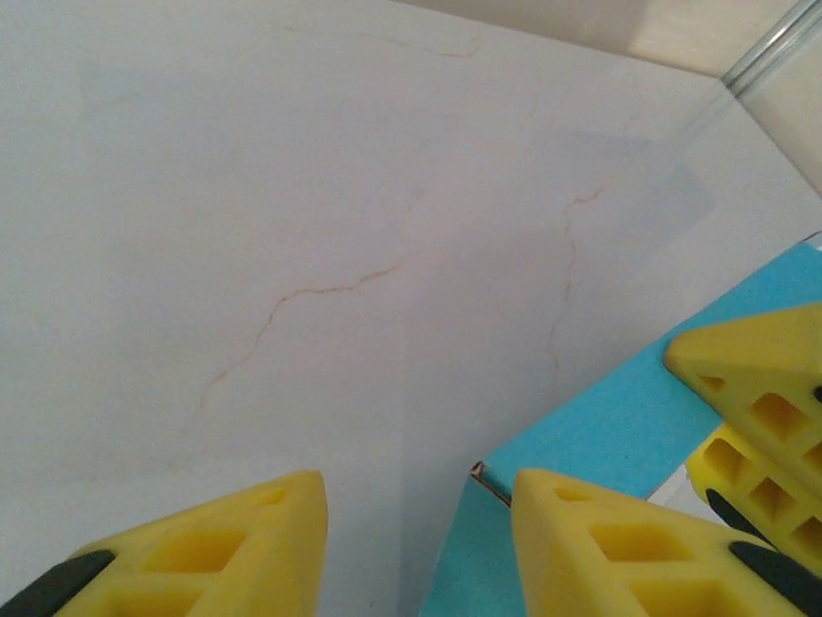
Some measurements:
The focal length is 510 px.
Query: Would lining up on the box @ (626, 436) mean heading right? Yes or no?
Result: Yes.
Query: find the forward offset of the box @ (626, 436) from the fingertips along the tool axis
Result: 2.1 centimeters.
